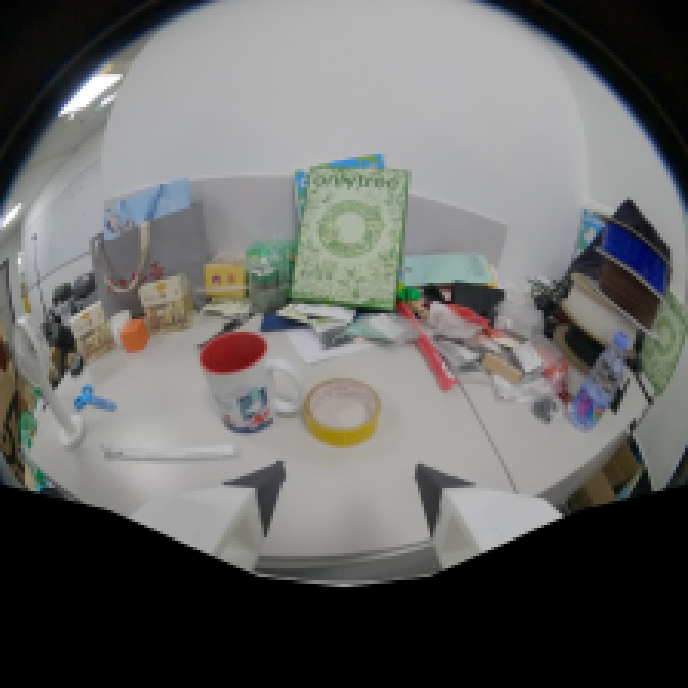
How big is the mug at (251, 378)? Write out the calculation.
Actual size ≈ 11.4 cm
Edges: (234, 333), (269, 422)
Size in the image = √((269 − 234)² + (422 − 333)²) = 96 px
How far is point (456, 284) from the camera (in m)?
0.467
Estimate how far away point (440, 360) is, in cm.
38.8
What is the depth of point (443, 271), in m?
0.571
